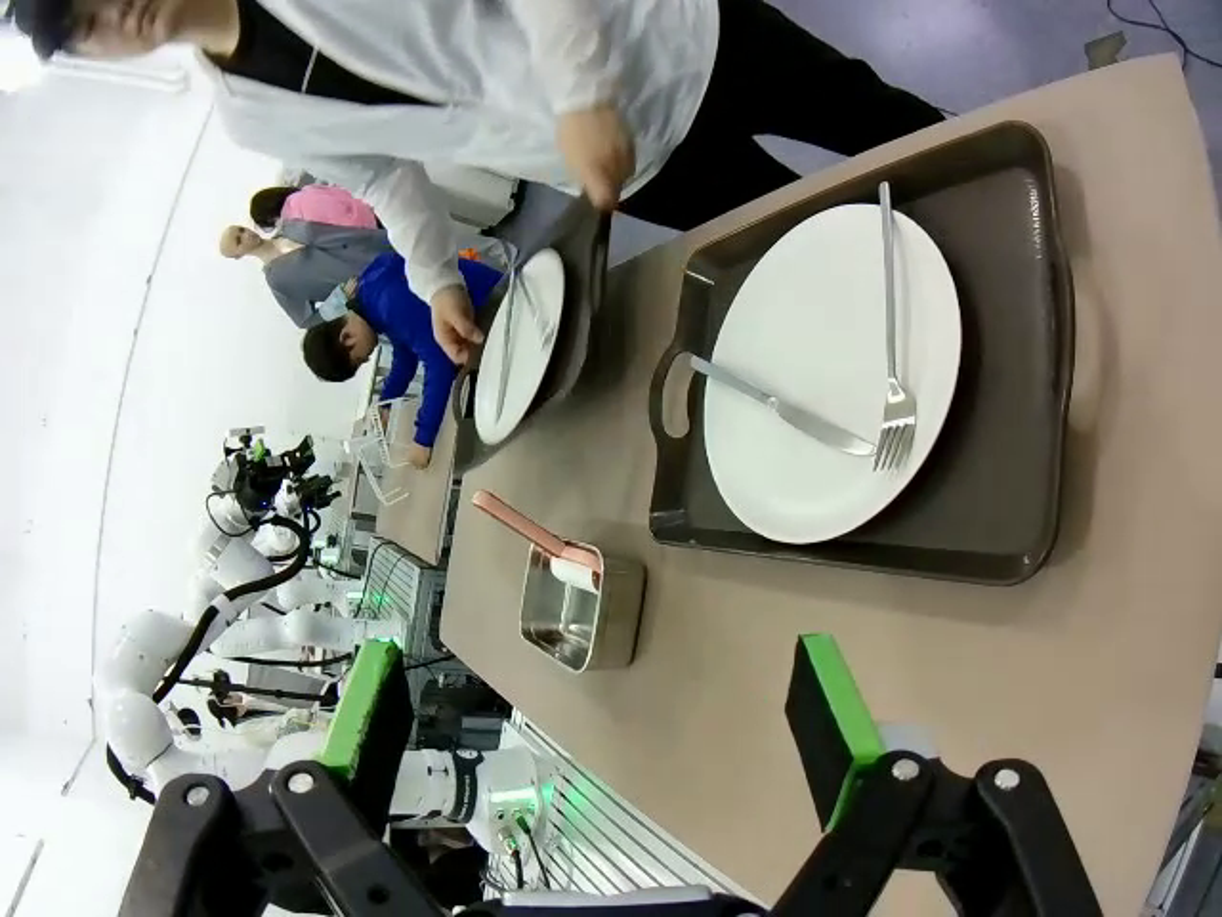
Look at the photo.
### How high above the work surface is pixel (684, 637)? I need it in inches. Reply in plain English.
It's 0.0 in up.

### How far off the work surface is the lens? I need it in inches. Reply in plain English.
It's 14.9 in up.

